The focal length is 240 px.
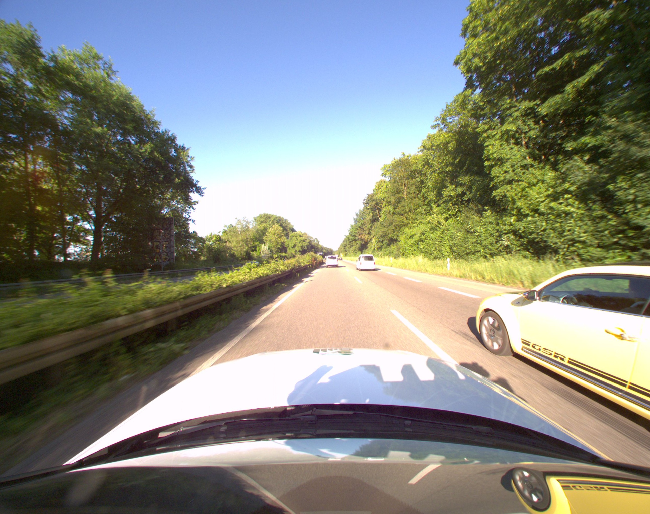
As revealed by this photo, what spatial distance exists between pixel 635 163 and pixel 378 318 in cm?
1150

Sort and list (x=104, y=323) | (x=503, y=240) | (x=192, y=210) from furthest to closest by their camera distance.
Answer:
(x=192, y=210) > (x=503, y=240) > (x=104, y=323)

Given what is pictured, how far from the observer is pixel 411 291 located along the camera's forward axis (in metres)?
10.5

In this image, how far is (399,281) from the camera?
1452cm

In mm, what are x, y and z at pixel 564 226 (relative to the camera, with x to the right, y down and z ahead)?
(11201, -1380, 11614)

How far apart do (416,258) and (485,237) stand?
9.52 metres

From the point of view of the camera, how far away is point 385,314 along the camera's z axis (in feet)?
21.0

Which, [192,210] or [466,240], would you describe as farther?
[192,210]

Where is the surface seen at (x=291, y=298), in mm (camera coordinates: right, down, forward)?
(-1442, 1589, 9117)

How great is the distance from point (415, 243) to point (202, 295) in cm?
2924

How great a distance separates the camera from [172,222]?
90.2 ft

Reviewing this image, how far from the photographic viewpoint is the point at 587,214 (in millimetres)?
10706

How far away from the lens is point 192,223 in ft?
124

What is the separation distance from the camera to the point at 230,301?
7394mm

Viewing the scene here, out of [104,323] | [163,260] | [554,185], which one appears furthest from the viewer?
[163,260]

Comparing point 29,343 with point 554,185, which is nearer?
point 29,343

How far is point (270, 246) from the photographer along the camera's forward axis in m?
78.3

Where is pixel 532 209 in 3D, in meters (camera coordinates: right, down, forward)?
(11.89, -2.68, 14.22)

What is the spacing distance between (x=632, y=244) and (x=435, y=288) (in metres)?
7.11

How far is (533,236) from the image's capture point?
1331 cm

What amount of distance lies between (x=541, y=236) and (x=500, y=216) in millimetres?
6202

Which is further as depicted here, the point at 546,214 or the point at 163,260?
the point at 163,260

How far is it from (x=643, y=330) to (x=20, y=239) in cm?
2744
